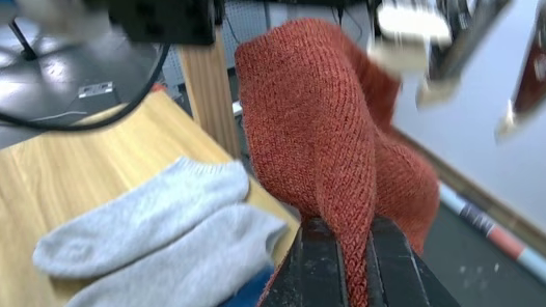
- Give the position of the grey sock in the camera frame (x right, y down, z forward), in mm.
= (-149, 38, 372)
